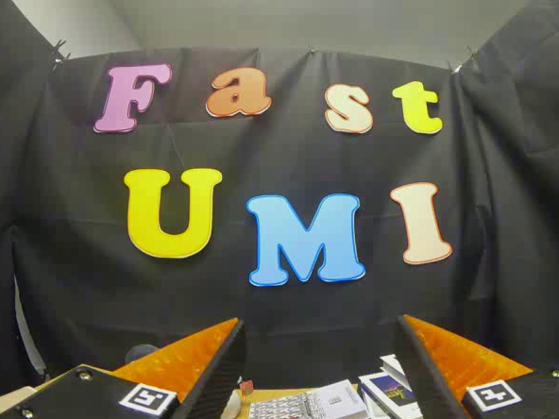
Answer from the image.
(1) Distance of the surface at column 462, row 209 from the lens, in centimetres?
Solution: 97.1
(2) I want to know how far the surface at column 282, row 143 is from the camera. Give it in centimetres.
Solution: 102.8
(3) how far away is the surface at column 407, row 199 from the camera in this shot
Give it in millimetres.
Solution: 985
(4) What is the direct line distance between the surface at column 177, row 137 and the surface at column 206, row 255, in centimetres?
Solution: 47.2
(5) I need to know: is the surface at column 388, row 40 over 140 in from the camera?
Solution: no
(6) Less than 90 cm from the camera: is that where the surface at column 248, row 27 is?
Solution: no
